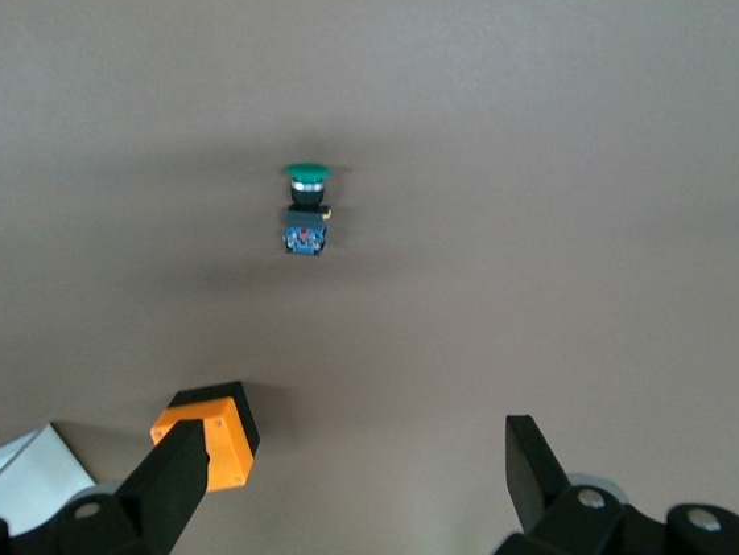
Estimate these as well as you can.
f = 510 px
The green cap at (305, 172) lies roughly 0.30 m from the fingertips.
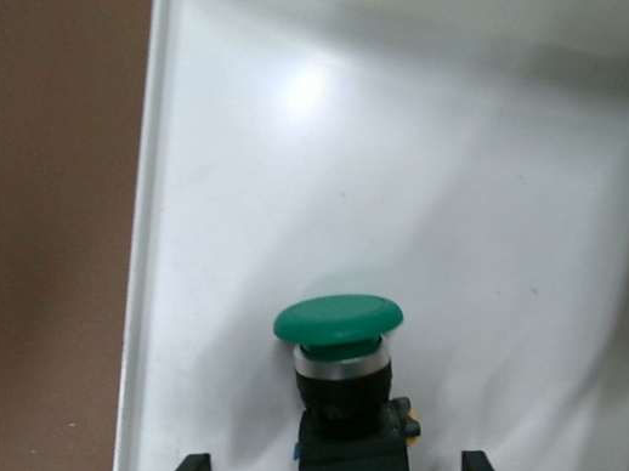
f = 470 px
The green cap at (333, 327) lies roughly 0.05 m from the fingertips.
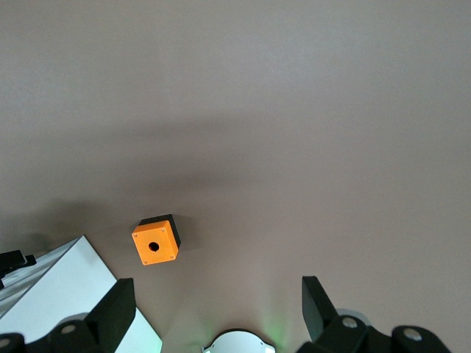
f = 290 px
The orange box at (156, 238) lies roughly 0.44 m from the fingertips.
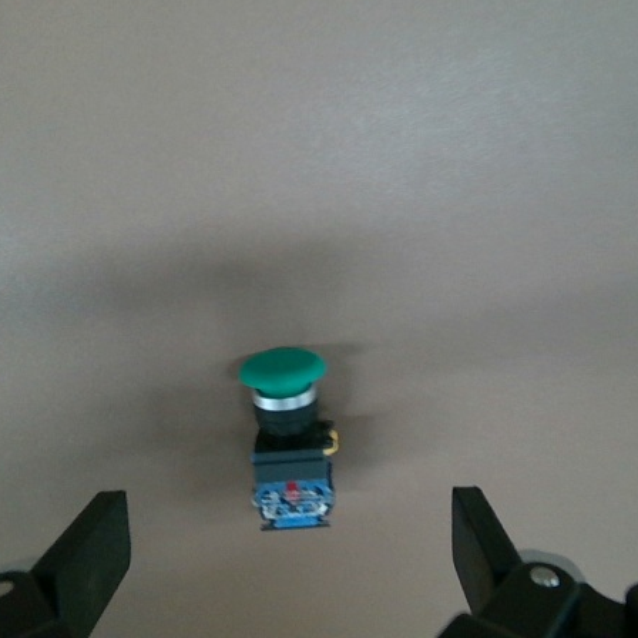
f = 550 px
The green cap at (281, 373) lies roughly 0.08 m from the fingertips.
